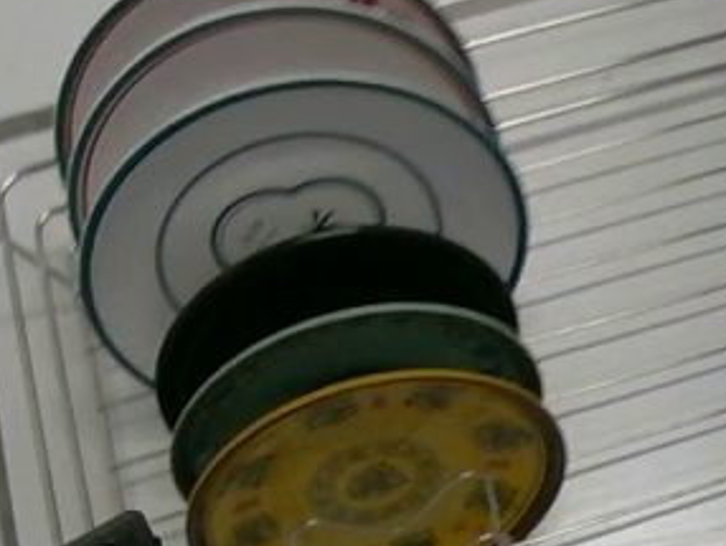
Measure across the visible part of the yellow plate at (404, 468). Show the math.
Real size ≈ 14.6 cm
Edges: (188, 539), (561, 439)
Size in the image = sqrt((561 - 188)^2 + (539 - 439)^2) = 386 px
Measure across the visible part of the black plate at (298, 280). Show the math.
Real size ≈ 12.6 cm
Edges: (160, 353), (482, 262)
Size in the image = sqrt((482 - 160)^2 + (353 - 262)^2) = 335 px
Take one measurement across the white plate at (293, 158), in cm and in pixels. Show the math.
Real size ≈ 16.4 cm
Edges: (80, 268), (501, 154)
Size in the image = sqrt((501 - 80)^2 + (268 - 154)^2) = 436 px
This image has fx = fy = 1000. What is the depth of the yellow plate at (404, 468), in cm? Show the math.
Depth = focal length * real size / size in the image = 1000 * 14.6 / 386 = 37.8 cm
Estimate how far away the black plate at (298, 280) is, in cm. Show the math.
Depth = focal length * real size / size in the image = 1000 * 12.6 / 335 = 37.6 cm
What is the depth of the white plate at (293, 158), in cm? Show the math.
Depth = focal length * real size / size in the image = 1000 * 16.4 / 436 = 37.6 cm
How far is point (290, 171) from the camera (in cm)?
37.8
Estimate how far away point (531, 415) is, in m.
0.376
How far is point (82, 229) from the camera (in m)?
0.386
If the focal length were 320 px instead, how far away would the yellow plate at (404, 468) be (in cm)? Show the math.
Depth = focal length * real size / size in the image = 320 * 14.6 / 386 = 12.1 cm
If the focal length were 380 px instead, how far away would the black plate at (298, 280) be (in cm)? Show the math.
Depth = focal length * real size / size in the image = 380 * 12.6 / 335 = 14.3 cm
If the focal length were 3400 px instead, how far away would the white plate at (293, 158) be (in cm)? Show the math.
Depth = focal length * real size / size in the image = 3400 * 16.4 / 436 = 127.9 cm
